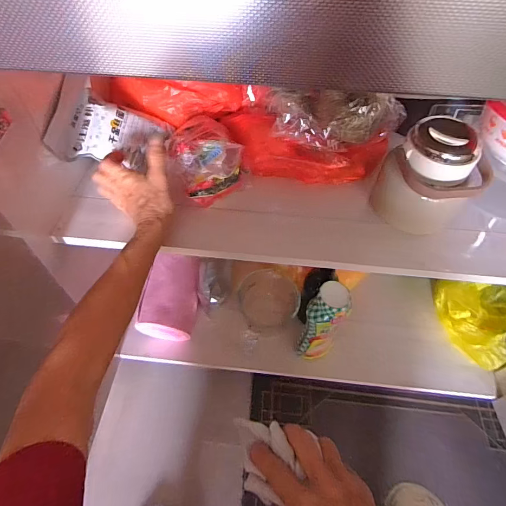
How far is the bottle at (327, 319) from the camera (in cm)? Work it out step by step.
Opposite edges: (341, 283), (301, 356)
True span ≈ 15.0 cm
Apparent span = √((341 - 301)² + (356 - 283)²) = 83 px
Focal length ≈ 360 px
Depth = focal length · true span / apparent span = 360 · 15.0 / 83 = 65.1 cm
